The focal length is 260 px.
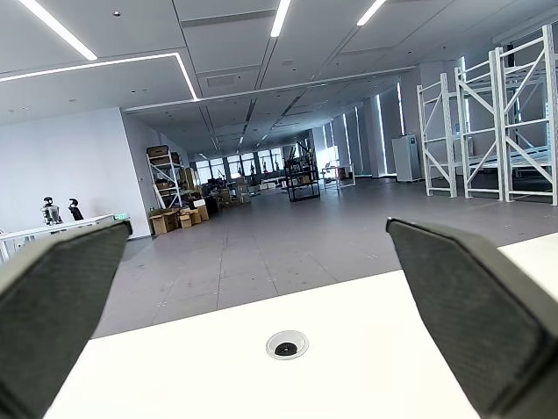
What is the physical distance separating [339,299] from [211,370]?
0.269 metres

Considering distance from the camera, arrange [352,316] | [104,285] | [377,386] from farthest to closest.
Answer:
[352,316]
[377,386]
[104,285]

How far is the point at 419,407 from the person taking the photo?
0.857ft

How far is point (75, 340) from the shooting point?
0.065 metres

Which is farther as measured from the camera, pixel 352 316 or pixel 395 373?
pixel 352 316

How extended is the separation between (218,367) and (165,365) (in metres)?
0.089

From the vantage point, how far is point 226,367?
370mm

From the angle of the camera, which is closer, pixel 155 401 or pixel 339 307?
pixel 155 401

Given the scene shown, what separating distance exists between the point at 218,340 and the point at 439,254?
17.81 inches

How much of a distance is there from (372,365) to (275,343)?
0.477 feet

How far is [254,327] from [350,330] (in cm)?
16.5

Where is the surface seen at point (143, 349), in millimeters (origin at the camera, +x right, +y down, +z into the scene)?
(-233, 240, 446)

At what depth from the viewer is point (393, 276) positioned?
583 millimetres

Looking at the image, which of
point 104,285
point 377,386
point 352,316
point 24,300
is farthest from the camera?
point 352,316

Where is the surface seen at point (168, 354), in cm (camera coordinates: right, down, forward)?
(-17.8, 23.5, 42.0)

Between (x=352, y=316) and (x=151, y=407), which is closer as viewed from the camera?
(x=151, y=407)

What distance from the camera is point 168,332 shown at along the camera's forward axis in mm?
493

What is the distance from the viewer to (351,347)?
37.3cm

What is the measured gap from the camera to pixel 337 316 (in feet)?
1.504

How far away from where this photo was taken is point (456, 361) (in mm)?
64

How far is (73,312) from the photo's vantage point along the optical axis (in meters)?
0.065

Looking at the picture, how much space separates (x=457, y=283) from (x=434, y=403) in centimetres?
29.5

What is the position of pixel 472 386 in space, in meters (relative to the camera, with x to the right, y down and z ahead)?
(0.044, 0.040, 0.059)
